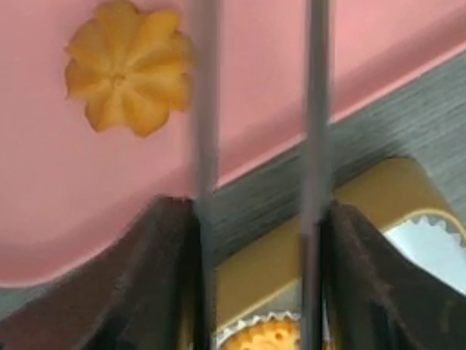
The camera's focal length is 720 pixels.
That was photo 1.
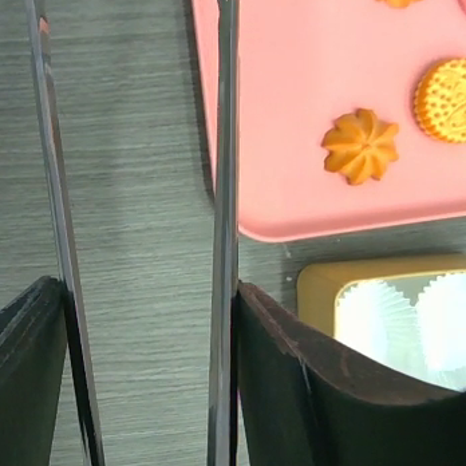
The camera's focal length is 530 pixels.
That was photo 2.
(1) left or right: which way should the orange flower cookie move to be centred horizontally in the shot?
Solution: left
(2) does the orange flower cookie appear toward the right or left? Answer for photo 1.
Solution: left
